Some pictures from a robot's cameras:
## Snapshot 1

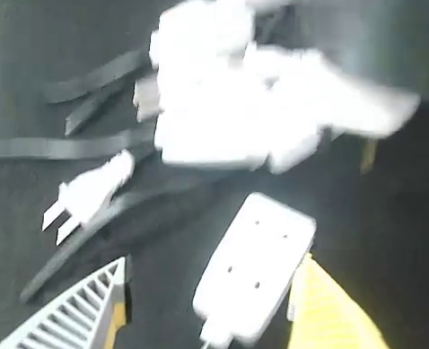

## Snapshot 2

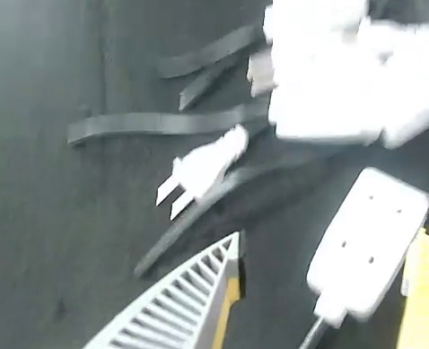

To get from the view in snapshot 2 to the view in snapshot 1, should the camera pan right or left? Right.
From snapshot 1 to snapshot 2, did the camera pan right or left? Left.
